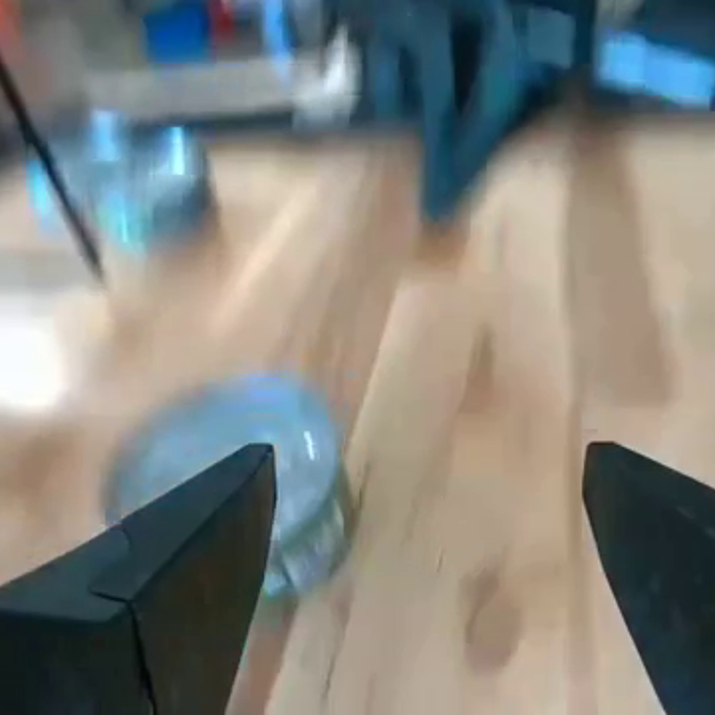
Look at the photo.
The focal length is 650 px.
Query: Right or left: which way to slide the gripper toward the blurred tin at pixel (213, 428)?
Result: Left
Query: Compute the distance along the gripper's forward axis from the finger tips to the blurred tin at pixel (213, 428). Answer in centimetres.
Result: Around 11.4 cm
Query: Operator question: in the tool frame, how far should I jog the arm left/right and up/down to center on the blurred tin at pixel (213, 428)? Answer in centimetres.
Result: Left: 7.1 cm and down: 4.6 cm
